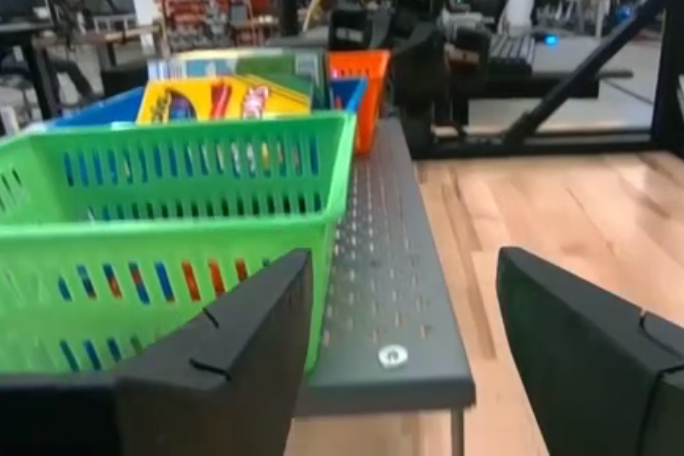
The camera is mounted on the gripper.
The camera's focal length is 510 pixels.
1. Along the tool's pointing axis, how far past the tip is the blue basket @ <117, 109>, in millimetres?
195 millimetres.
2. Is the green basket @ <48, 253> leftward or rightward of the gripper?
Left.
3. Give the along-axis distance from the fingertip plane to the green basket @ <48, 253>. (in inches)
0.9 inches.
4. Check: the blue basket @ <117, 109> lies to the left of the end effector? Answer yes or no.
Yes.
